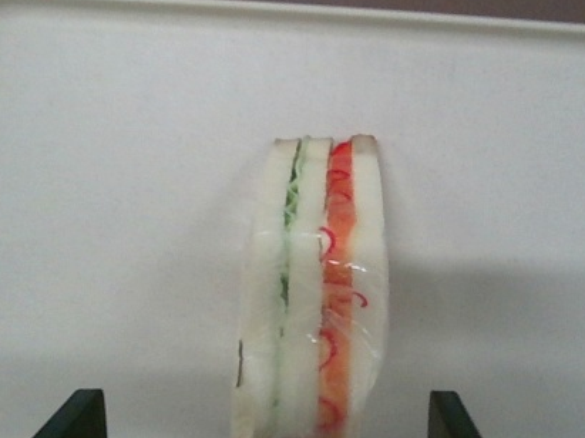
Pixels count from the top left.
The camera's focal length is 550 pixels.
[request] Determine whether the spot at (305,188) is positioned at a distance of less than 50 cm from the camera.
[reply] yes
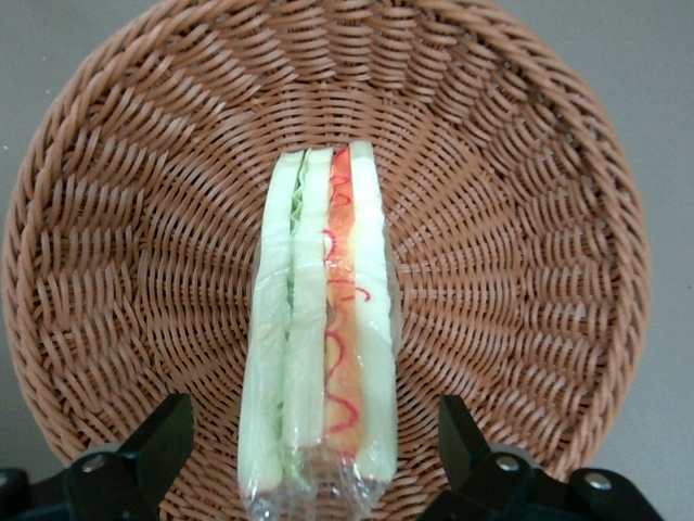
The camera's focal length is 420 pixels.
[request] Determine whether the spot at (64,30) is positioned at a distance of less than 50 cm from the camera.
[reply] yes
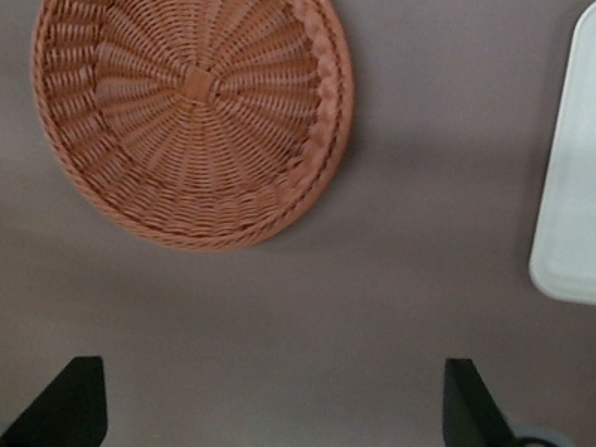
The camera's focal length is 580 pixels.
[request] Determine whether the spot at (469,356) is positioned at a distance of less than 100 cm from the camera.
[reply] yes
